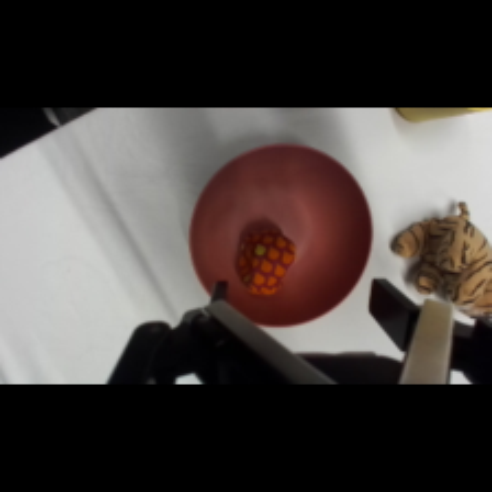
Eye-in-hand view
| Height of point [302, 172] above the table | 0.028 metres |
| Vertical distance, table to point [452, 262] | 0.073 metres |
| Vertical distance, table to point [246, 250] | 0.036 metres |
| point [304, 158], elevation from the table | 0.044 metres |
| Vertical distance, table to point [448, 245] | 0.064 metres |
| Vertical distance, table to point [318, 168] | 0.041 metres |
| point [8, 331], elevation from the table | 0.000 metres |
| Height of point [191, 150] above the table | 0.000 metres |
